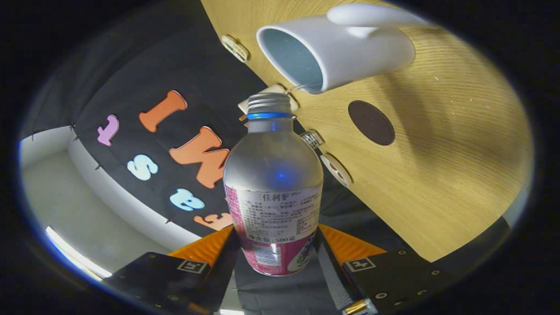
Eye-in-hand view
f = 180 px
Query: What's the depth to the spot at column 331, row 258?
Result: ~8.6 centimetres.
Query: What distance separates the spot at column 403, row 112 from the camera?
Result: ~13.5 centimetres.
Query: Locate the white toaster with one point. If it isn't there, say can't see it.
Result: can't see it
